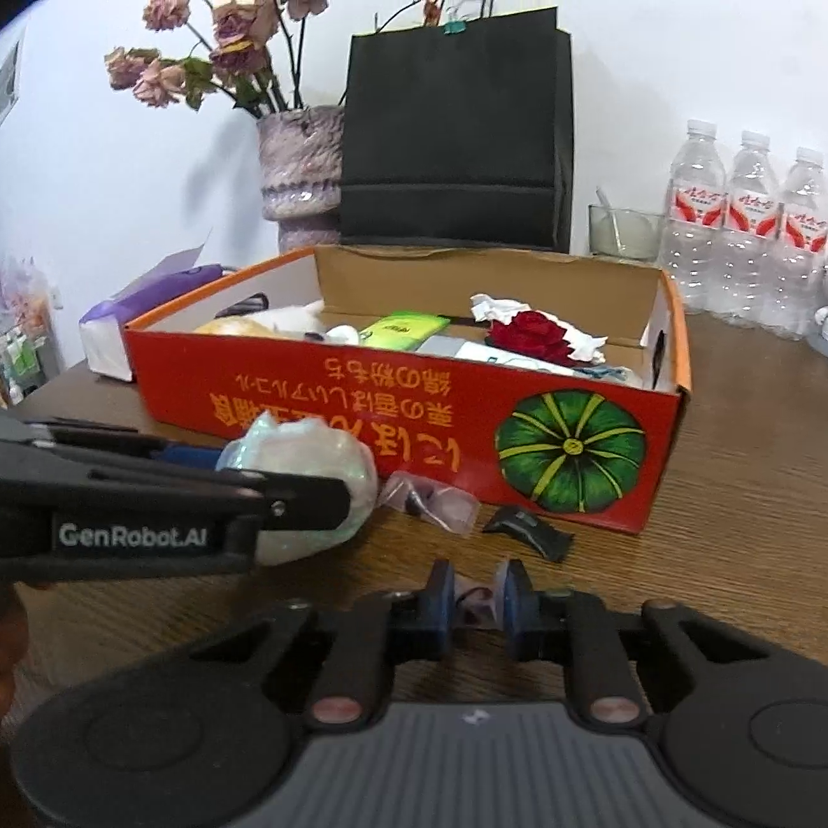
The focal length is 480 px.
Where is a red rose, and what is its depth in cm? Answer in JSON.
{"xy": [537, 337], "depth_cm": 29.6}
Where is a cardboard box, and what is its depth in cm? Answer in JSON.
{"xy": [576, 449], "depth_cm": 18.3}
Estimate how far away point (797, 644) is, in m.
0.146
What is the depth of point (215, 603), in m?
0.165
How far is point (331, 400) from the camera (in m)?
0.209
